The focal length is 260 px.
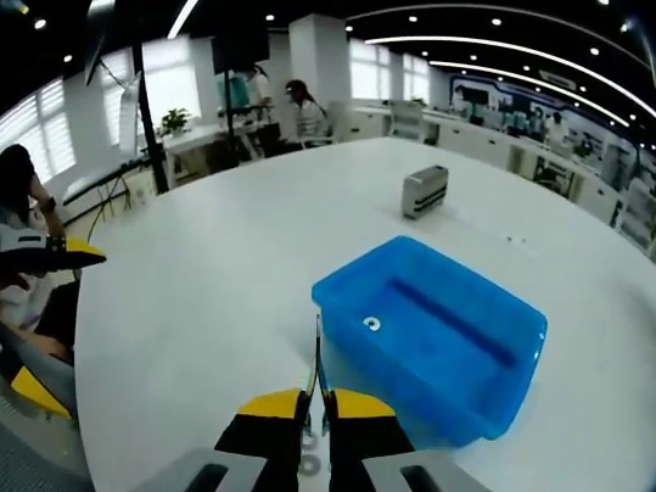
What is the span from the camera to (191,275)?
28.4cm

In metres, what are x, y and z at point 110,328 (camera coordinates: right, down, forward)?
(-0.250, 0.089, 0.205)

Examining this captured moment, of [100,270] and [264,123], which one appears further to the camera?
[264,123]

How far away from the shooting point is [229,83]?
1.40 meters

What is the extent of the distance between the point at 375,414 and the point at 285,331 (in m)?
0.15

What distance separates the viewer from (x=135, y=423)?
0.12 m

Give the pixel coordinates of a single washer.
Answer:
[373, 323]

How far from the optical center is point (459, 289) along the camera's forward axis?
21.1 cm

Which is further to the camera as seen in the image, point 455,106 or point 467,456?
point 455,106

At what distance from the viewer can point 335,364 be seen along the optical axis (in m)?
0.19

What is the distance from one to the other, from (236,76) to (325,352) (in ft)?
6.04

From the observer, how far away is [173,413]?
141mm

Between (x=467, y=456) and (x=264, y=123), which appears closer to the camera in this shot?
(x=467, y=456)

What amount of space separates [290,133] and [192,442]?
8.103 ft

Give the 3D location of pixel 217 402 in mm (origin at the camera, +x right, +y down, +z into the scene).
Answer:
(-83, 118, 156)

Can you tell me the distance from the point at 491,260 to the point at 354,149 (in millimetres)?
642

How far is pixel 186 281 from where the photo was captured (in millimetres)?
275

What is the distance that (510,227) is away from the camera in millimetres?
381
